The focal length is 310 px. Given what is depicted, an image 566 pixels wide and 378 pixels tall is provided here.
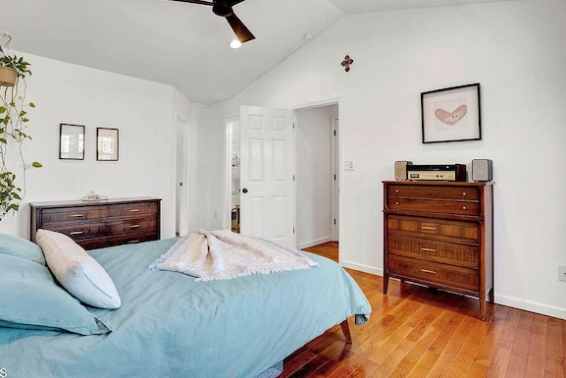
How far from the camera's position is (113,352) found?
107cm

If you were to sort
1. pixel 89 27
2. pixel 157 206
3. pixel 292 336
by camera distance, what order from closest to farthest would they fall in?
pixel 292 336 < pixel 89 27 < pixel 157 206

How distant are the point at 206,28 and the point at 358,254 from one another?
10.3 feet

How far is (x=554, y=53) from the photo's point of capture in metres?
2.37

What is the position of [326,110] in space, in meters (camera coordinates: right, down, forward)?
(0.72, -1.32, 5.07)

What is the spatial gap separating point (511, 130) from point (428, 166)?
0.72m

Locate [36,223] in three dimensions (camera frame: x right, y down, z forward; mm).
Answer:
(-2362, 327, 2963)

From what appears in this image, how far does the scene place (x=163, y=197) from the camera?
434 centimetres

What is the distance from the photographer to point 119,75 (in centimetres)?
391

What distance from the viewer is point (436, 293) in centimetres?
295

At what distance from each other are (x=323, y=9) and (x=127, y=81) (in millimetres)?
2641

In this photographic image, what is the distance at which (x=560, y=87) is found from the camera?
2361 mm

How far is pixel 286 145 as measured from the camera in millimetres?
4373

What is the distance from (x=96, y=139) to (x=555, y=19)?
4.72m

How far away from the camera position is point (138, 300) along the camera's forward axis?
4.42 feet

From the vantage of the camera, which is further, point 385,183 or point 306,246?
point 306,246

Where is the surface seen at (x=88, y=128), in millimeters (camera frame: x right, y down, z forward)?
(-2347, -738, 3699)

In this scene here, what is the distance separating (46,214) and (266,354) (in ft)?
9.07

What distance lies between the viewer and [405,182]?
2.77m

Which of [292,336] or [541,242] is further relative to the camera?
[541,242]

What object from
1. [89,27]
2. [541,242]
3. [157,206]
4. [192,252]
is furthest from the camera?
[157,206]

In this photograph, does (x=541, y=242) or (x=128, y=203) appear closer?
(x=541, y=242)

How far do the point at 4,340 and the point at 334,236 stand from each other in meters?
4.58
